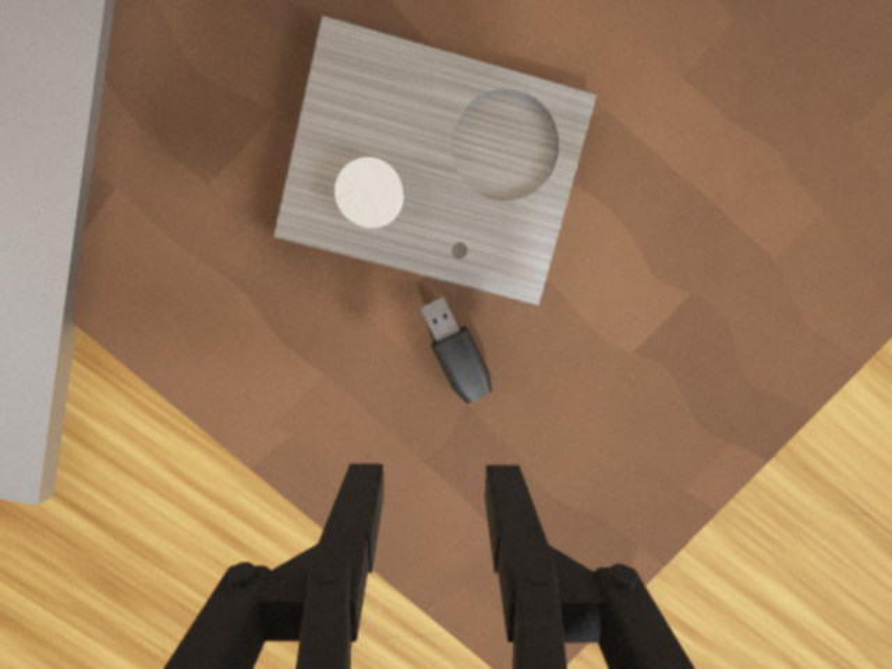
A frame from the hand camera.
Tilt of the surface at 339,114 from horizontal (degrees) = 0
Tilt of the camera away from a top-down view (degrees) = 7
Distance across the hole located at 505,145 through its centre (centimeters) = 3
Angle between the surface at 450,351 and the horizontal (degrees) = 2
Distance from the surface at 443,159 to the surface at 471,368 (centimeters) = 6
